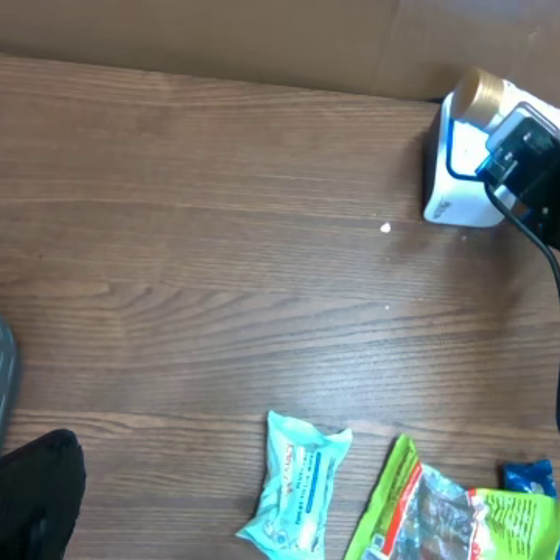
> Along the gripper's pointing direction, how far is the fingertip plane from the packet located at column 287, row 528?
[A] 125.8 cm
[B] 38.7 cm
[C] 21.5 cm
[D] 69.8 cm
[C]
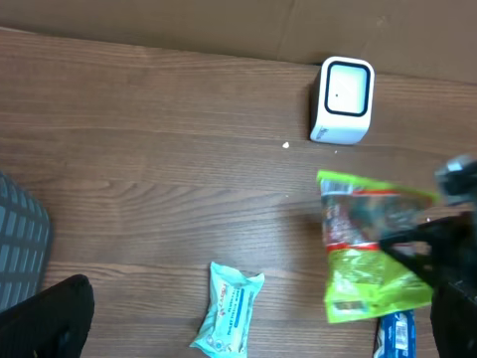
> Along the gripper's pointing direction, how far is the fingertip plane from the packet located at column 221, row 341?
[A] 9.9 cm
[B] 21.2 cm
[B]
